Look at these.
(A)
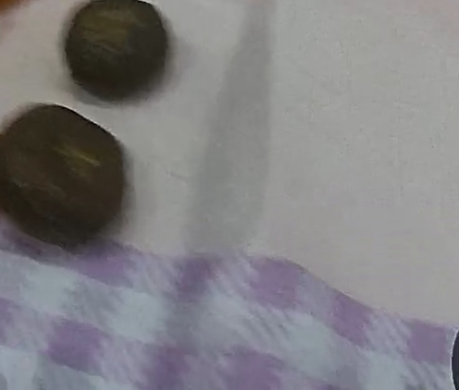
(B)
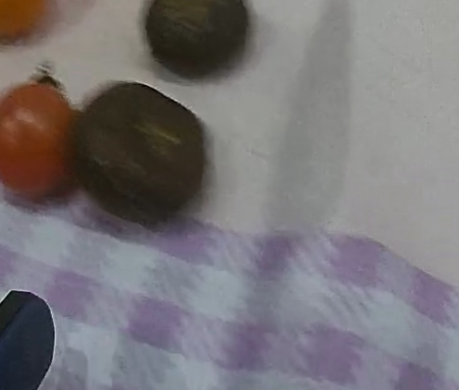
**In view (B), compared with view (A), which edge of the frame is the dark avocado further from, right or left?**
Left

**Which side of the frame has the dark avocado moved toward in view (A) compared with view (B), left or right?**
Left

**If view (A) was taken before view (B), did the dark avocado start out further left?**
Yes

